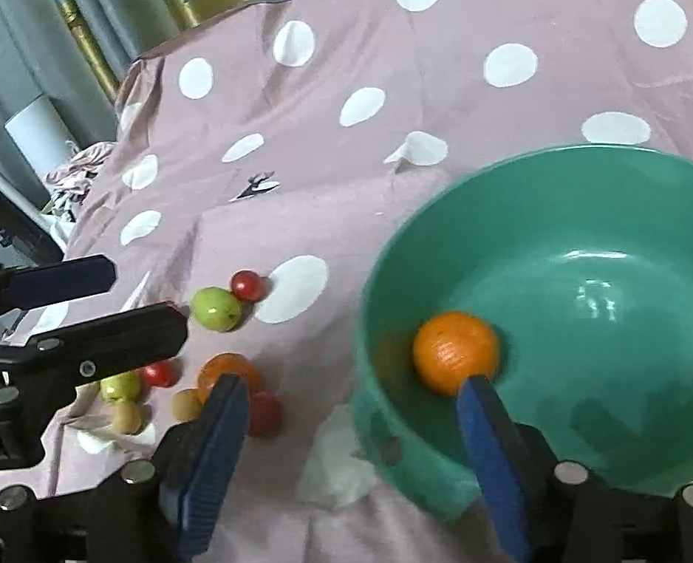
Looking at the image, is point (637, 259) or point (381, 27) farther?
point (381, 27)

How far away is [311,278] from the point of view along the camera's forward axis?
0.373 metres

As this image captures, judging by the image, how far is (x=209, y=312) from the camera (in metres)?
0.355

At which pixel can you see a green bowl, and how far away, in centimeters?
(686,230), 19.8 centimeters

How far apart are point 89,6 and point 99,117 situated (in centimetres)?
41.0

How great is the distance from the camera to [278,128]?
2.118ft

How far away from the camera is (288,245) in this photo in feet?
1.349

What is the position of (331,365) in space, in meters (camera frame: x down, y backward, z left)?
(0.053, -0.286, 0.010)

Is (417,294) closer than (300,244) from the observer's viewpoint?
Yes

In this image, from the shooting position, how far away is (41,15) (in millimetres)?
960

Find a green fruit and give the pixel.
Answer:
[215,309]

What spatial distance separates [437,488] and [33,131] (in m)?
1.383

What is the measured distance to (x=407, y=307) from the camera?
0.242 metres

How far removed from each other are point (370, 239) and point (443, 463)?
0.805 feet

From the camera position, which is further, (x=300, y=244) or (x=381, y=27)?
(x=381, y=27)

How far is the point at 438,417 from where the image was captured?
0.709 feet

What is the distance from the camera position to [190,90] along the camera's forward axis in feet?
2.256

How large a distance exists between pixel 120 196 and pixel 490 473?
0.763m

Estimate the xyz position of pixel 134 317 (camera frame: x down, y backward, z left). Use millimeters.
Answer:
(11, -129, 65)
